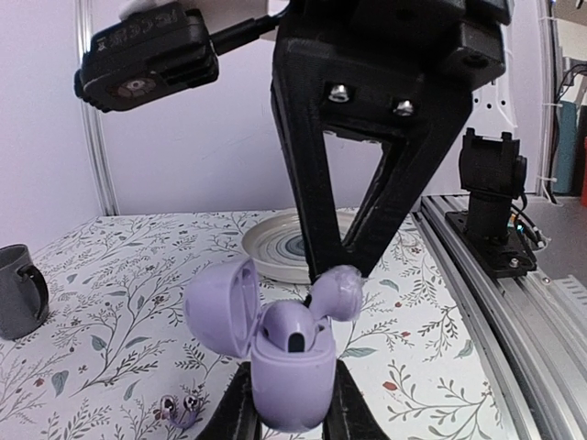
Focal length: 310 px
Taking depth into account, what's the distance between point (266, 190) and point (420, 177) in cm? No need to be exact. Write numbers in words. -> Fifty-five centimetres
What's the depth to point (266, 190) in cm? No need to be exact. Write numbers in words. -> Sixty-three centimetres
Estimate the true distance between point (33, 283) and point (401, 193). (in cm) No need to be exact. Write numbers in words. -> Thirty-five centimetres
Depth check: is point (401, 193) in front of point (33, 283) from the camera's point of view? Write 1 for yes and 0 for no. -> 1
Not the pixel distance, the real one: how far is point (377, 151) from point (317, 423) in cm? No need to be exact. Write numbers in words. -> Fifty-five centimetres
